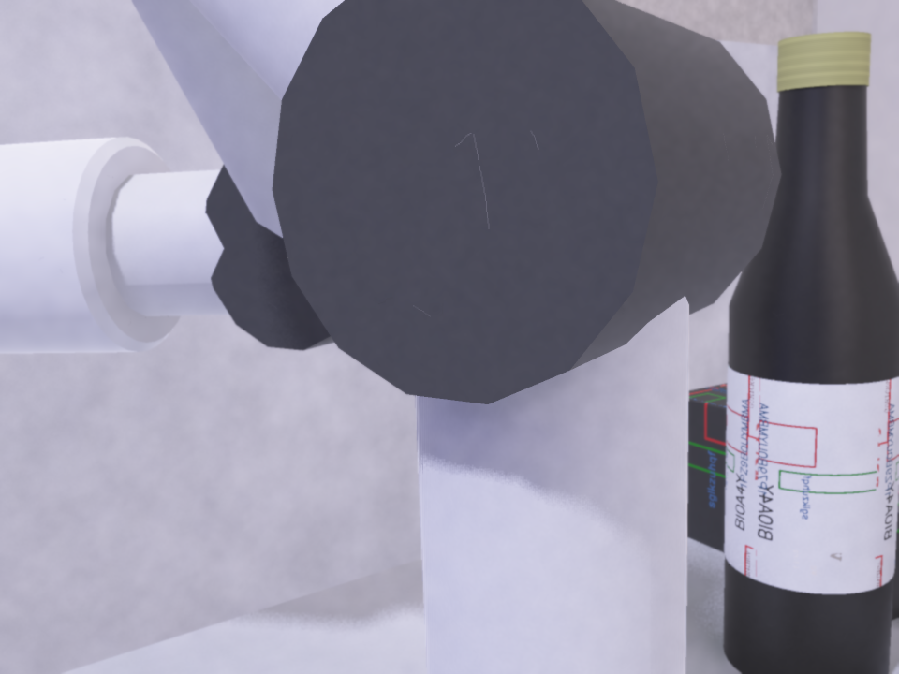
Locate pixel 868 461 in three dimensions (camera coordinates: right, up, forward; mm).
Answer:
(143, -42, 311)

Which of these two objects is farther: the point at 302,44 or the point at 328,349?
the point at 328,349

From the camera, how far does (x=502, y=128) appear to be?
0.12 m

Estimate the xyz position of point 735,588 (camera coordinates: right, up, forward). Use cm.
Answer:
(10.8, -9.5, 34.2)

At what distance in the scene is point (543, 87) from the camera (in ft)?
0.37

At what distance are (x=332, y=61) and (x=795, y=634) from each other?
0.920ft

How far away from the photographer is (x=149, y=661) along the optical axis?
1.205 feet

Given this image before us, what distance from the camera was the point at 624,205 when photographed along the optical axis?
0.11 m

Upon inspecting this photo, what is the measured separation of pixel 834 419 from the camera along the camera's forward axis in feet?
1.01

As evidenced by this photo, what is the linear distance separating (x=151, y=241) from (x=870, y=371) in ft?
0.78

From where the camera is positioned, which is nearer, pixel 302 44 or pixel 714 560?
pixel 302 44

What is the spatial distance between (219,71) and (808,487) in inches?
9.21

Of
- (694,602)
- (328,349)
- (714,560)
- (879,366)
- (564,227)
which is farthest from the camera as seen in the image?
(328,349)

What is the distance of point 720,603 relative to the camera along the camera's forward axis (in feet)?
1.31

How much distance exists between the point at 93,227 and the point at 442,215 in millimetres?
180

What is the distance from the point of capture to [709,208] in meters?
0.13

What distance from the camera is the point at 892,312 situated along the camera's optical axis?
0.31m
